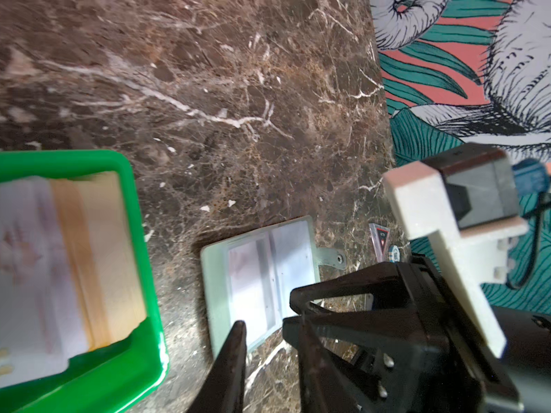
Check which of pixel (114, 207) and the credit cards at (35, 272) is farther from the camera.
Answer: pixel (114, 207)
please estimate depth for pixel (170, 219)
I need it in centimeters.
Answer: about 18.8cm
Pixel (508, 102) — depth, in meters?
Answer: about 0.460m
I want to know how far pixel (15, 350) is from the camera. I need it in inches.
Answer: about 4.2in
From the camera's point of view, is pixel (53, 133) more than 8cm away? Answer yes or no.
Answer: yes
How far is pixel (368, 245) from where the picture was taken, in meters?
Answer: about 0.422m
